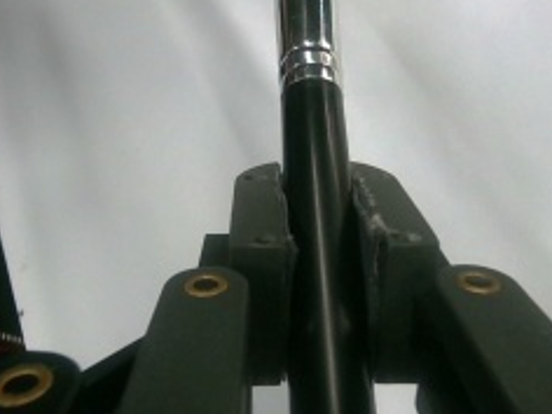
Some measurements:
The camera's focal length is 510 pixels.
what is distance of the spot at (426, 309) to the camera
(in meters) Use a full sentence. The estimated depth of the spot at (426, 309) from the camera is 0.070 m.
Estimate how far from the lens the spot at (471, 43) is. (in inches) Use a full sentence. In this image, the depth of the spot at (471, 43) is roughly 8.3 in.
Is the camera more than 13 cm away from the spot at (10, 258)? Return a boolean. true
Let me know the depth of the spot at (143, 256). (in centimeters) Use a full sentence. The z-distance from the camera to the spot at (143, 256) is 19.6 cm.
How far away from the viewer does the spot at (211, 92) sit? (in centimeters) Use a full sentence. The range from the camera to the spot at (211, 92) is 22.8 cm.
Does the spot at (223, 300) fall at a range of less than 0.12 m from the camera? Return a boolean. true
